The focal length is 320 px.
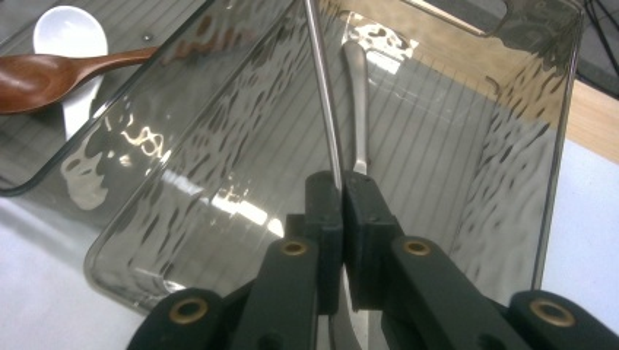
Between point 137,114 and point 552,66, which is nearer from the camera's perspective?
point 137,114

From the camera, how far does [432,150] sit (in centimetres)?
23.0

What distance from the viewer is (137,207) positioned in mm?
121

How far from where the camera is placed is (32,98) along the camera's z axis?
0.178 metres

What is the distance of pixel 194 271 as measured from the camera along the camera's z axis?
18.0cm

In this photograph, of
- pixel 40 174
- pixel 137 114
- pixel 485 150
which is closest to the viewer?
pixel 40 174

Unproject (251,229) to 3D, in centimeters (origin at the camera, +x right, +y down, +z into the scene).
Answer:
(-3.5, 3.3, 19.3)

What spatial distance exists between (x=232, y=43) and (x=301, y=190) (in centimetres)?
10.2

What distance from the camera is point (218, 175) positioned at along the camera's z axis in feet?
0.617

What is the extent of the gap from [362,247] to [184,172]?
0.099 metres

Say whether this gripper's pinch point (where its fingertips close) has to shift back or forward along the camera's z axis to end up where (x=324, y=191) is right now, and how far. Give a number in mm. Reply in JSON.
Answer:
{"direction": "back", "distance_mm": 19}

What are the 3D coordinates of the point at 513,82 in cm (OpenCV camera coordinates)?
(15.8, -7.2, 24.3)

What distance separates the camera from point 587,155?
24.6 centimetres

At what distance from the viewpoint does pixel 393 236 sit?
7.7cm

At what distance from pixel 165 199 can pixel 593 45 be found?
1725 millimetres

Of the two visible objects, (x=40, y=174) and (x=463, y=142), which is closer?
(x=40, y=174)

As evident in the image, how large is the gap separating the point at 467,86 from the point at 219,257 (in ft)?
0.752

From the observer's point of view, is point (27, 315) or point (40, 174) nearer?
point (40, 174)

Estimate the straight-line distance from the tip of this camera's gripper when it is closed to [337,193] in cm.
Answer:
1.9

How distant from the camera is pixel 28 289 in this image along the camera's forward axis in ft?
0.551

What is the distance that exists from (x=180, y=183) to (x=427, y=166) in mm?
163

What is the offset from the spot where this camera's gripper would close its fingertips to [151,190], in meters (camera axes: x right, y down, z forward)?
(-0.071, -0.001, 0.012)

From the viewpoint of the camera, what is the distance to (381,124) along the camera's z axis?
23.3 cm

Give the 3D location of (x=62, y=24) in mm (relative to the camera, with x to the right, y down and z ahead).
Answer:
(-158, -97, 201)

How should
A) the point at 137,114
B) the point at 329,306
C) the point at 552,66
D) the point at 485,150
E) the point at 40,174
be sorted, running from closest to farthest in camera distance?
the point at 329,306 < the point at 40,174 < the point at 137,114 < the point at 552,66 < the point at 485,150

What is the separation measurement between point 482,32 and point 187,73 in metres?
0.212

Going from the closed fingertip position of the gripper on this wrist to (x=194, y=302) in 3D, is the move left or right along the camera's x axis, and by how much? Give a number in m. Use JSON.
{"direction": "left", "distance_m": 0.029}
